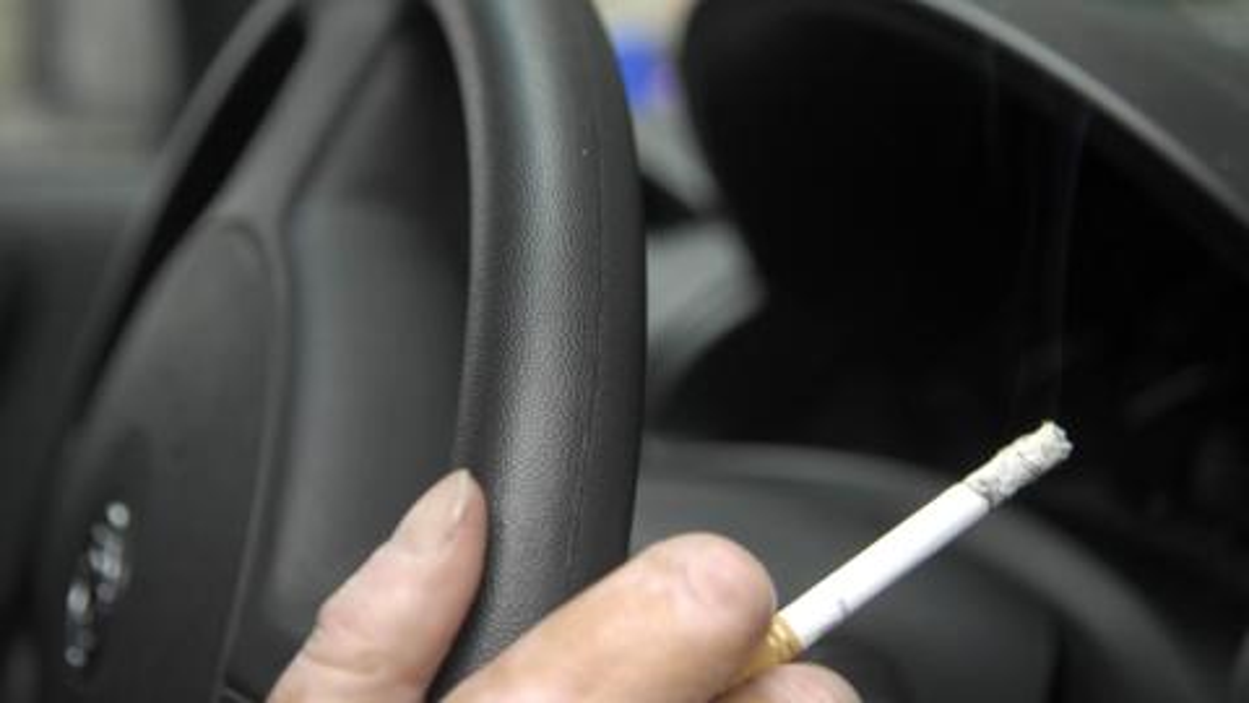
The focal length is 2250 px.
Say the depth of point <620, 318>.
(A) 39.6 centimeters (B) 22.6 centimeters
(A) 39.6 centimeters
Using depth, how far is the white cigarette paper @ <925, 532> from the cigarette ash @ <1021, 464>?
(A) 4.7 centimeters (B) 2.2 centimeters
(B) 2.2 centimeters
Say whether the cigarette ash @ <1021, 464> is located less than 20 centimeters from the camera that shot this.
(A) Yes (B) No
(B) No
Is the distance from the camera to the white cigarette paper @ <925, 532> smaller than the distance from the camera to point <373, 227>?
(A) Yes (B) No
(A) Yes
